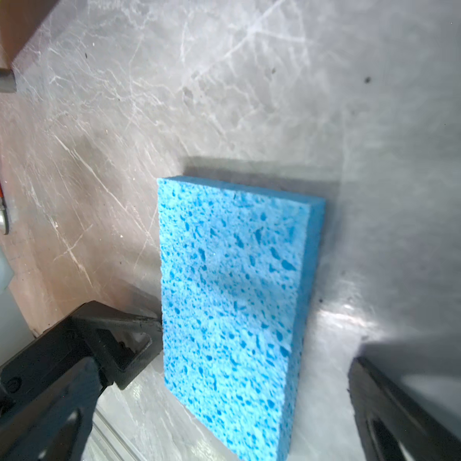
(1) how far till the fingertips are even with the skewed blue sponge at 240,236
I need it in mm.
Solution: about 28 mm
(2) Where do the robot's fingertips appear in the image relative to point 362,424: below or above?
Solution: above
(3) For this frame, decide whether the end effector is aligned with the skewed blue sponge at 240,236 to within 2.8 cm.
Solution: no
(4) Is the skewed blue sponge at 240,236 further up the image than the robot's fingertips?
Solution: yes
